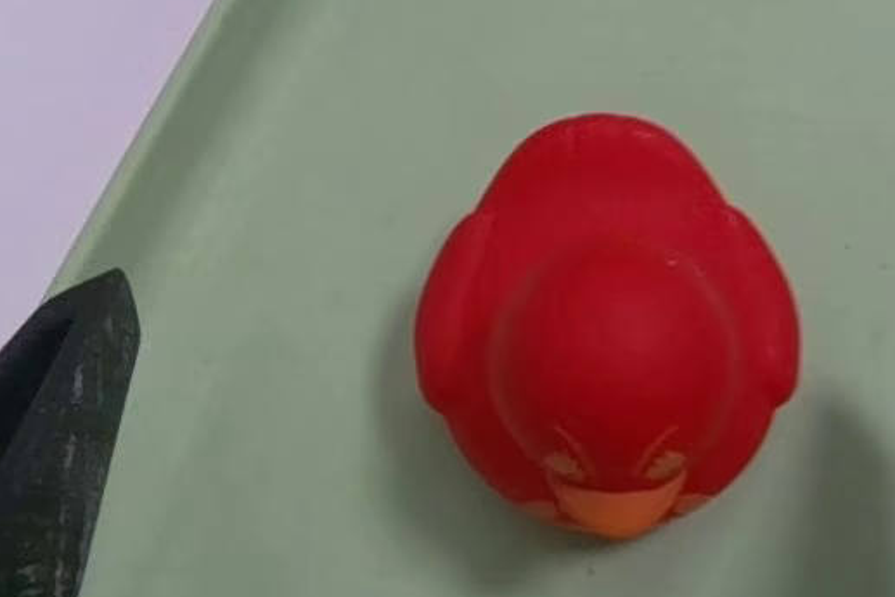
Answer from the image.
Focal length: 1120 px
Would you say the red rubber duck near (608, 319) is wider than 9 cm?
no

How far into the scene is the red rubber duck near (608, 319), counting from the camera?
11.0 cm

